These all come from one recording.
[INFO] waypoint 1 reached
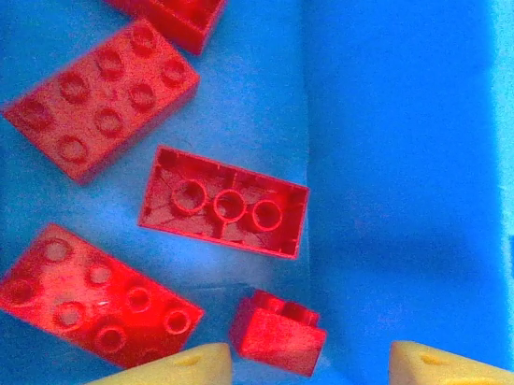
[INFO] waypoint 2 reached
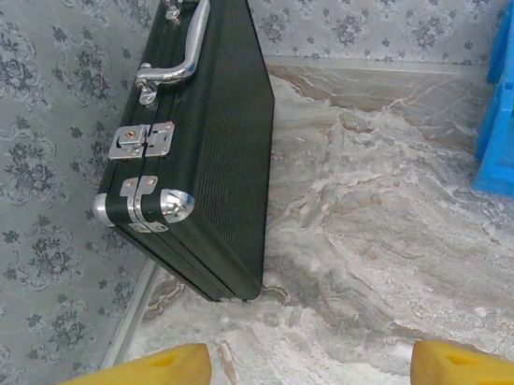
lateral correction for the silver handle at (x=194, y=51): 8.4 cm to the left
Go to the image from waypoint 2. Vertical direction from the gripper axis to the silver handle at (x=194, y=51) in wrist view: Up
